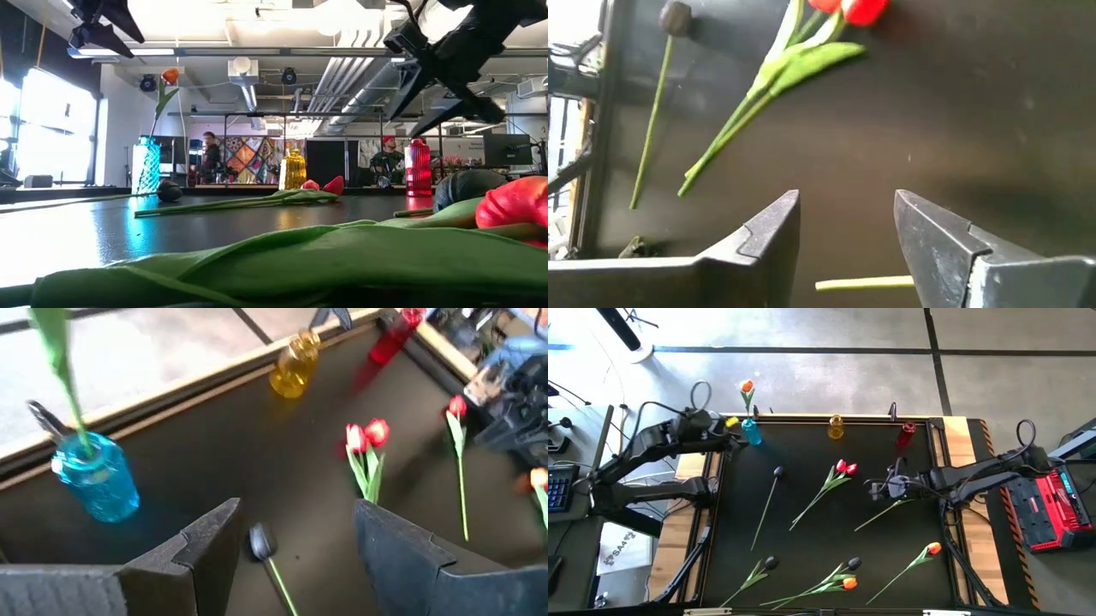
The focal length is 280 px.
Looking at the image, is the green stem at (860, 283) situated on the gripper's left or right? Answer in a sentence. Answer: Compared with the jaws, the green stem at (860, 283) is off to the right.
quick one: wrist camera frame, up or down for the fingers to point at the green stem at (860, 283)
Answer in a sentence. Answer: Pointing the TCP at the green stem at (860, 283) means moving it in the image down.
Quick check: fingertips to the green stem at (860, 283), along the approach axis, how far? Answer in a sentence. Answer: The fingertips would come level with the green stem at (860, 283) after a forward move of 7.7 cm.
